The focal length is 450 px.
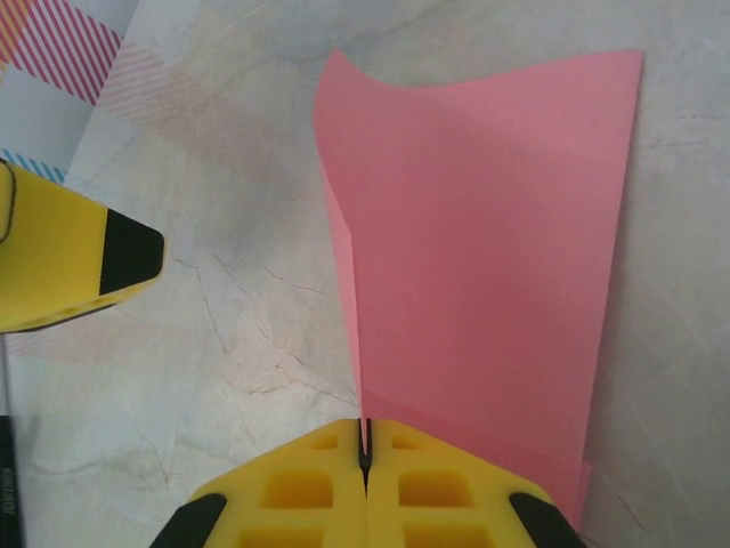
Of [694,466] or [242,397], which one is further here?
[242,397]

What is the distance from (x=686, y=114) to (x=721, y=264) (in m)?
0.036

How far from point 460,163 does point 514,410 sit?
2.86 inches

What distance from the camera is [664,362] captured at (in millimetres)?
92

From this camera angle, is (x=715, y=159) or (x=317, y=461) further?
(x=715, y=159)

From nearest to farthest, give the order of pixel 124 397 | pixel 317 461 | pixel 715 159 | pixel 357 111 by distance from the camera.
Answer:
pixel 317 461
pixel 715 159
pixel 357 111
pixel 124 397

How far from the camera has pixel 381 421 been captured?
8.8cm

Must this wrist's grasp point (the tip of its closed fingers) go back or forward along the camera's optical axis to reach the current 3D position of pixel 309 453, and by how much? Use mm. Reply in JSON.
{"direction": "back", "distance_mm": 18}

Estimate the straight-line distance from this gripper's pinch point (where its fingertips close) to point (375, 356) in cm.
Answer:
4.9

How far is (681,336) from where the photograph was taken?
9.1 centimetres

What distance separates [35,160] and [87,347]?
0.317m

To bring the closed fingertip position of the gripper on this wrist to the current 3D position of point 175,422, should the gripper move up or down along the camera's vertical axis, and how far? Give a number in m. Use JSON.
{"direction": "down", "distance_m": 0.036}

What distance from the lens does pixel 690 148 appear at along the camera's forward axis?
0.098 m

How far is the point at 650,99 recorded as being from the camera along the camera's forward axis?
0.107 m

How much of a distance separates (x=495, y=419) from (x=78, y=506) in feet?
0.888

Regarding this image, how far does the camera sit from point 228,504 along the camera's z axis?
6.1 centimetres

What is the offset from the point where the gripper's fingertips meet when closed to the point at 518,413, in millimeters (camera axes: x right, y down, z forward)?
(37, -2, 14)

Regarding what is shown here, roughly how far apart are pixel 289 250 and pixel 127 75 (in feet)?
1.174

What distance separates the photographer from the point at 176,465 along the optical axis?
0.204 meters

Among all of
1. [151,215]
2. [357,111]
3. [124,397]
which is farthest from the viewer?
[151,215]

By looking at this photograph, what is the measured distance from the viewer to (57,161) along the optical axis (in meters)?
0.519

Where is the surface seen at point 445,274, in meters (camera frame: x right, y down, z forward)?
(0.025, 0.000, 0.130)

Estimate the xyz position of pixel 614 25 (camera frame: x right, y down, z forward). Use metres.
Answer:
(0.067, -0.066, 0.117)

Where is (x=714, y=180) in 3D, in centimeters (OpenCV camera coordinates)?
(7.5, -2.0, 9.4)

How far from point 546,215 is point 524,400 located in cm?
4.7

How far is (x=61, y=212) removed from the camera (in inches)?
5.79
